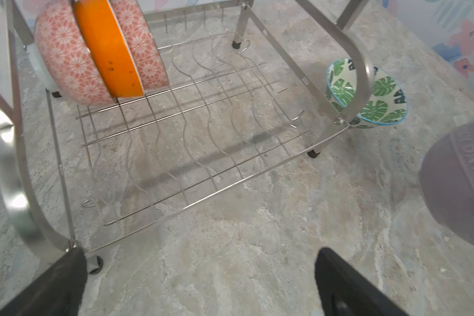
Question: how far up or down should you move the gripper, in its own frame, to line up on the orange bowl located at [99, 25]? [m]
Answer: up 0.064

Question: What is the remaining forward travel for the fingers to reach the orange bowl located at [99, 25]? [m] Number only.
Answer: 0.175

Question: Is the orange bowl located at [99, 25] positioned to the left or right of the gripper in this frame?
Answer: left

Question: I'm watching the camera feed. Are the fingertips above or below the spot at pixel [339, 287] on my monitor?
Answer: above

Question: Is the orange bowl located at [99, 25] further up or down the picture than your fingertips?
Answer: up

